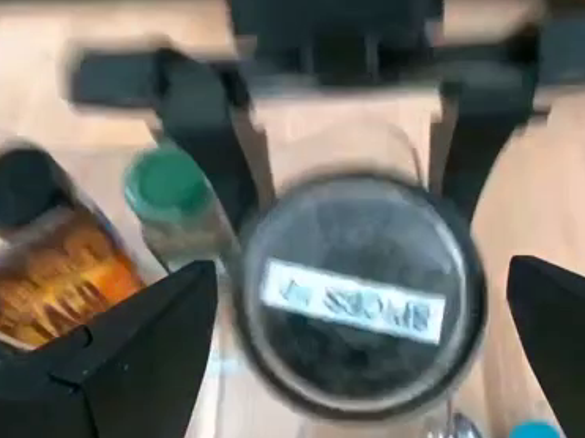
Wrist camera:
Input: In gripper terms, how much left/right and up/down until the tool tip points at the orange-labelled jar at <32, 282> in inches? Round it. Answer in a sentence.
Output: Move the gripper 5 inches left and 2 inches down.
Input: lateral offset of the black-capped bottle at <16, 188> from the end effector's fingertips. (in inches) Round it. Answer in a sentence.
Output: That's 6 inches left.
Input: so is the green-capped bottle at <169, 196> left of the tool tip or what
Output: Yep.
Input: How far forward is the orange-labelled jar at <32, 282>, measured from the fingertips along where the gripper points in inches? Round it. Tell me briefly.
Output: The orange-labelled jar at <32, 282>: 4 inches.
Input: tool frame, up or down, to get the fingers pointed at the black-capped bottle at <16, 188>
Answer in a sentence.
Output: In the gripper frame, the vertical direction toward the black-capped bottle at <16, 188> is down.
